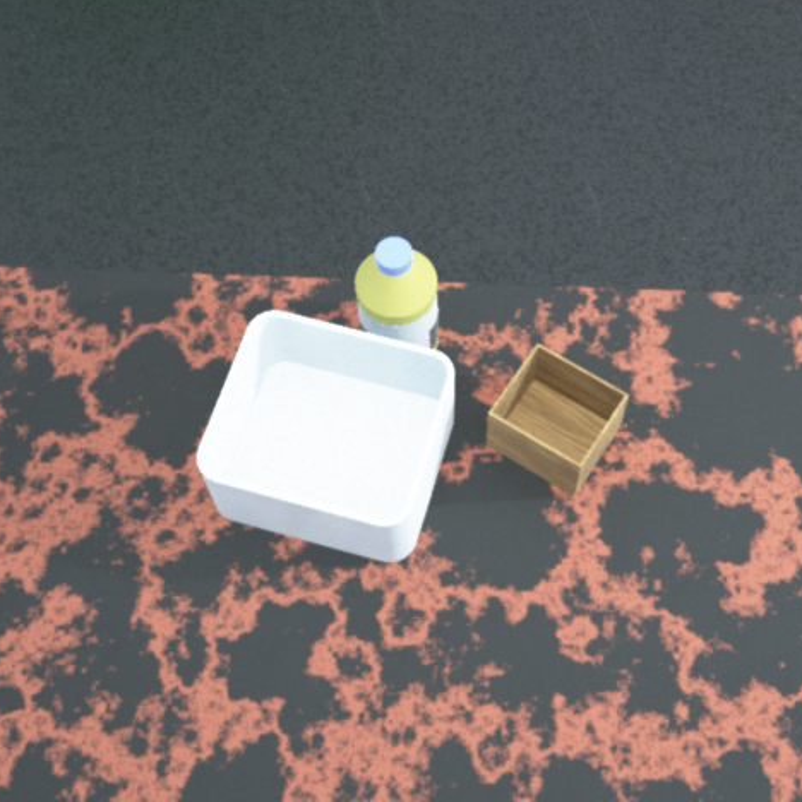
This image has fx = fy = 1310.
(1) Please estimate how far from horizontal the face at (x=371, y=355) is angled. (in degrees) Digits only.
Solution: 90
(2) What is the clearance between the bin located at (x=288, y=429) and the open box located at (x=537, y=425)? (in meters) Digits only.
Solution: 0.034
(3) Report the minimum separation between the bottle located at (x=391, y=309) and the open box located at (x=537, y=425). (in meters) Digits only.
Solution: 0.088
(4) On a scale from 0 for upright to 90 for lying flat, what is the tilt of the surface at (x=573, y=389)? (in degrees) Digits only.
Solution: 1
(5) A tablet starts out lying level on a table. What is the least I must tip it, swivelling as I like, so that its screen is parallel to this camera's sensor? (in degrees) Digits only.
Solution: 26
